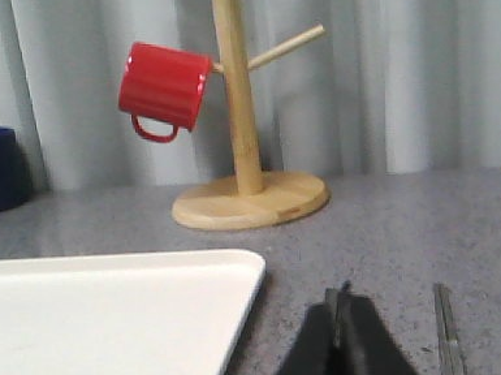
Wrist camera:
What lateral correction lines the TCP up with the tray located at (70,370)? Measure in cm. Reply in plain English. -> The left/right gap between the gripper fingers and the tray measures 14.8 centimetres left.
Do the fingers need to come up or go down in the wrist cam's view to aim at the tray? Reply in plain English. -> To aim directly at the tray, the end effector must shift, in its own camera frame, down.
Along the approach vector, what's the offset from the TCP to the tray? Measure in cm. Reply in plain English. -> Along the gripper's pointing direction, the tray lies ahead of the fingertips by 20.0 centimetres.
